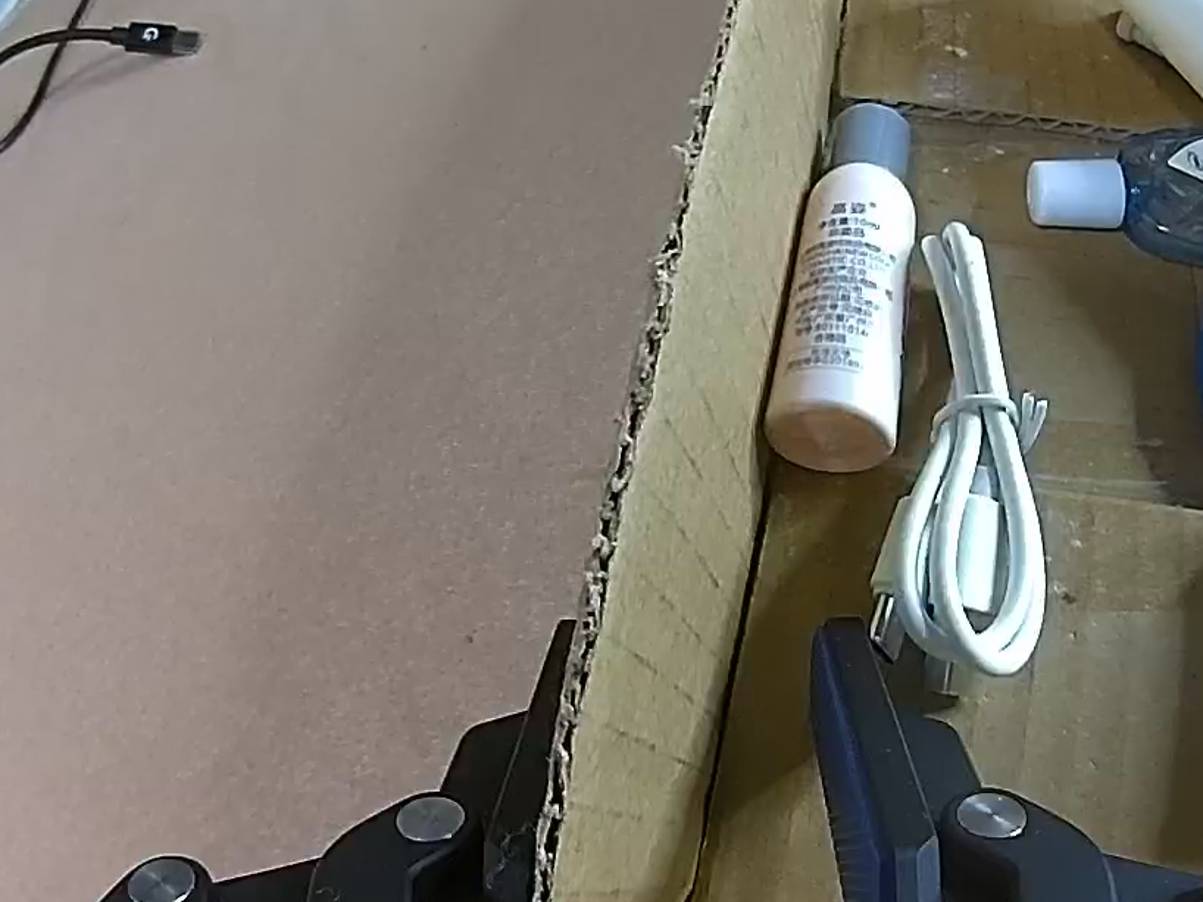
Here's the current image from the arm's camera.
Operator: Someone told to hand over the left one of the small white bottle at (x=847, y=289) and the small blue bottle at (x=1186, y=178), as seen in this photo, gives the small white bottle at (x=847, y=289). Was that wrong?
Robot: no
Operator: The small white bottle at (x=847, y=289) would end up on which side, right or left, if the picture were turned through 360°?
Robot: right
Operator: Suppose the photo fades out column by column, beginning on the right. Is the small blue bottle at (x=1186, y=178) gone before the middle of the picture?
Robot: yes
